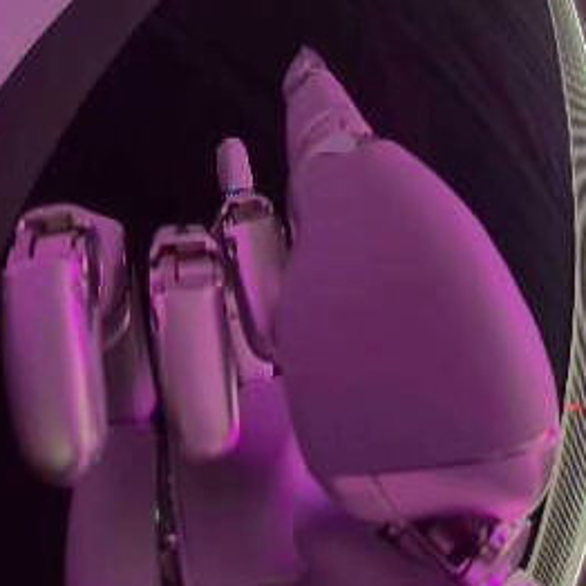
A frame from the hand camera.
Is the spot at pixel (526, 260) farther from the camera than the spot at pixel (553, 101)? No
Of the two, the spot at pixel (553, 153) and the spot at pixel (417, 39), which is closest to the camera? spot at pixel (417, 39)
Under 50 centimeters from the camera, the spot at pixel (419, 70)? No
distance camera the spot at pixel (365, 52)
Use centimeters. Number only. 67.9
Quick one: depth of the spot at pixel (575, 381)? Use centimeters. Number only. 85.2
